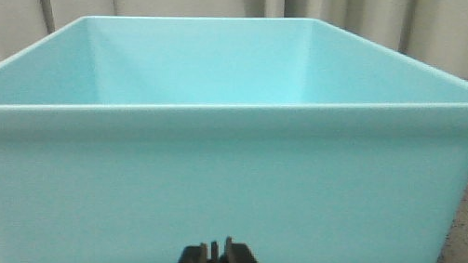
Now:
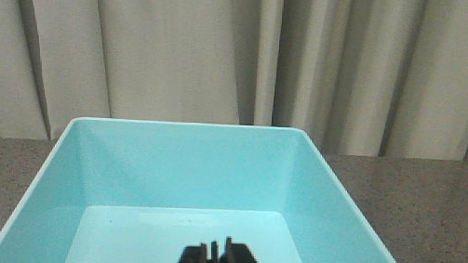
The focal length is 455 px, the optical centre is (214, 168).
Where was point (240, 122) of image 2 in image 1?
hidden
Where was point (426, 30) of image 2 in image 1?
out of view
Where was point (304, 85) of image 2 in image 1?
[314, 2]
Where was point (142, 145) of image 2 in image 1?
[152, 42]
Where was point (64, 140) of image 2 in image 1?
[73, 26]
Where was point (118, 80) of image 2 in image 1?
[126, 9]
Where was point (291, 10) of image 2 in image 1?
out of view
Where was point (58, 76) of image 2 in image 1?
[66, 5]
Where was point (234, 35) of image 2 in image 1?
out of view
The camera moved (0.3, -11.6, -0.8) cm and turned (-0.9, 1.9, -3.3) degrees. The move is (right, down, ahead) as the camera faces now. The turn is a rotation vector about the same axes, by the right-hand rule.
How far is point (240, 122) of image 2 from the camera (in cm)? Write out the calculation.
In image 1: hidden, so can't triangulate
Depth ≈ 68.2 cm
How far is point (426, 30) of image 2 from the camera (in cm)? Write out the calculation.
In image 1: out of view, so can't triangulate
Depth ≈ 64.6 cm
